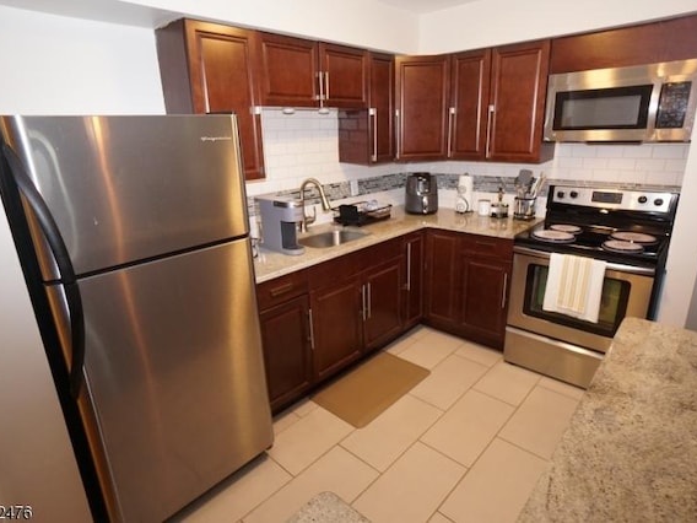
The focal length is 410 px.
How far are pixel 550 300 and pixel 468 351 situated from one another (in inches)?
30.7

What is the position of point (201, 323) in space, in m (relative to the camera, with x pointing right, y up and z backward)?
(-0.59, -0.25, -1.66)

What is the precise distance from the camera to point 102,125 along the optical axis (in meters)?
1.29

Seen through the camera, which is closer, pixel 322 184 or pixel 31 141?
pixel 31 141

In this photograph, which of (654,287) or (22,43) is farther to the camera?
(654,287)

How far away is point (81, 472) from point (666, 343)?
6.94ft

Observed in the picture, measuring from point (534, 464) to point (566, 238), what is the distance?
1.32 m

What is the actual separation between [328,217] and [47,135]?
2.05 m

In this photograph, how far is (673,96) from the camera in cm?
217

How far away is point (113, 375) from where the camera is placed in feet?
4.75

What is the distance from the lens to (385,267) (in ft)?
9.32

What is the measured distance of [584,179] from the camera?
9.27 feet

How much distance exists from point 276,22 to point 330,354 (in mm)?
1912

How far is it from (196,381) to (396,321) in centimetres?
170

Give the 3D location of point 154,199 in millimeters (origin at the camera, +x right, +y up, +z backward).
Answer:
(-680, 217, -1444)

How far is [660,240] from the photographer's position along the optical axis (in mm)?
2387

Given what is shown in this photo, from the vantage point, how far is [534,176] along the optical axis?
306cm

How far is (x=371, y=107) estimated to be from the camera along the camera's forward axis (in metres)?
2.86

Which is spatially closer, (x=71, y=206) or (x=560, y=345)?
(x=71, y=206)

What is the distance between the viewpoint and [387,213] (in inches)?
125

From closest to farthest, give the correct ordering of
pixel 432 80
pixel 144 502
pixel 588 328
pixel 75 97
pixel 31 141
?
pixel 31 141
pixel 144 502
pixel 75 97
pixel 588 328
pixel 432 80

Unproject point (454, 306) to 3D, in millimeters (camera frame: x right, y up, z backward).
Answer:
(814, -342, -3090)

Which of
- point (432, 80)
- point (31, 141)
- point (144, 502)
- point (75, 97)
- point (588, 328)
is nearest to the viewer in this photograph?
point (31, 141)
